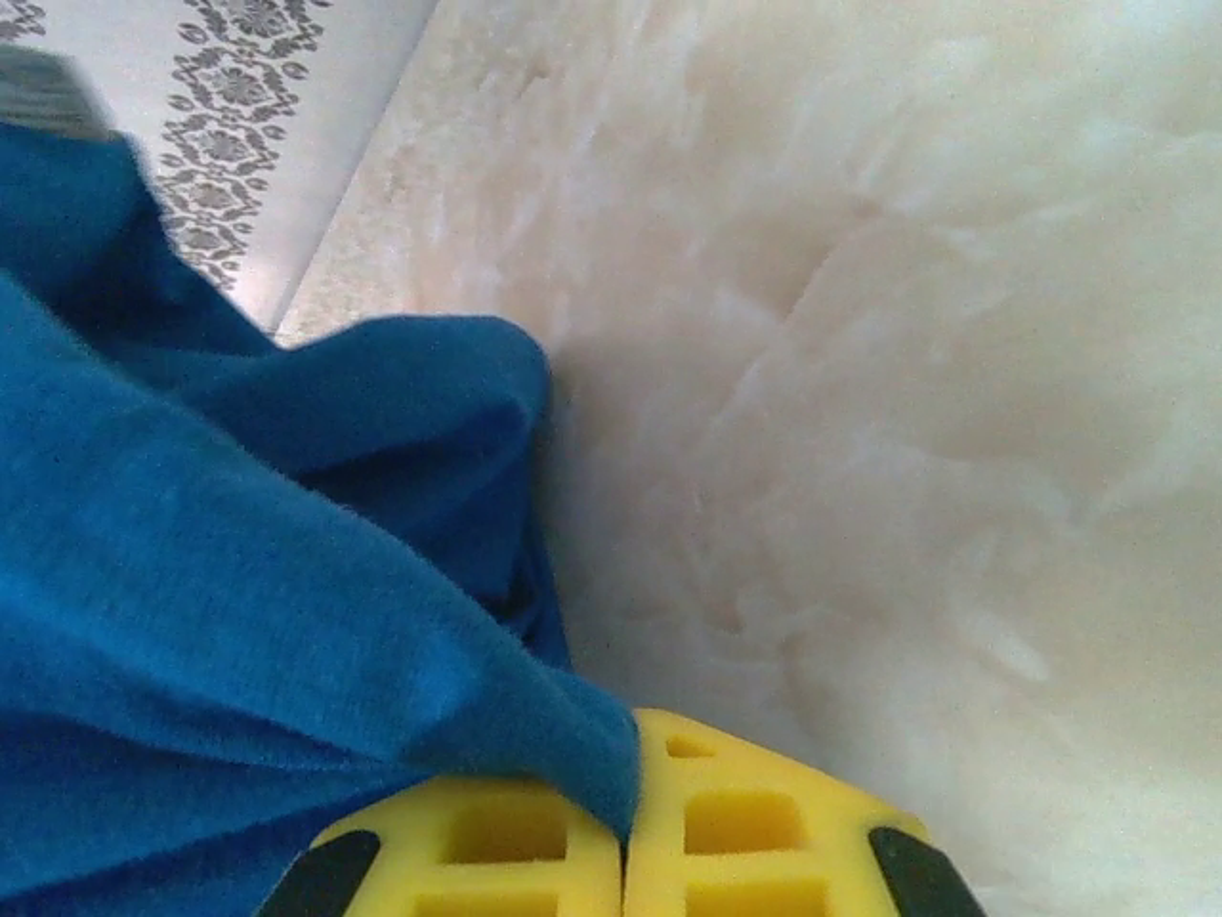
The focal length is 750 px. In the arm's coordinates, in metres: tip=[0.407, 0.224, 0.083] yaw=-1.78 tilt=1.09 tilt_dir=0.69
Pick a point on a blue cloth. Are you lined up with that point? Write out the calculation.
Blue cloth: pixel (277, 600)
Going straight down, the gripper lands at: (616, 750)
Gap right in the picture ≈ 0.015 m (measured in the arm's xy plane; from this camera angle, the point appears left of the landing spot)
Gap up in the picture ≈ 0.020 m
Picture right, in the arm's axes = (cos(yaw), sin(yaw)) = (cos(-1.78), sin(-1.78)) = (-0.208, -0.978)
Picture up, in the arm's axes = (-sin(yaw), cos(yaw)) = (0.978, -0.208)
Move = gap right · picture right + gap up · picture up = 0.015 · (-0.208, -0.978) + 0.020 · (0.978, -0.208) = (0.016, -0.019) m
Goal = tip + move = (0.407, 0.224) + (0.016, -0.019) = (0.423, 0.205) m
Distance to move = √(0.016² + (-0.019)²) = 0.025 m
Lined up (within 0.02 m)? 0.025 ≥ 0.02, so no
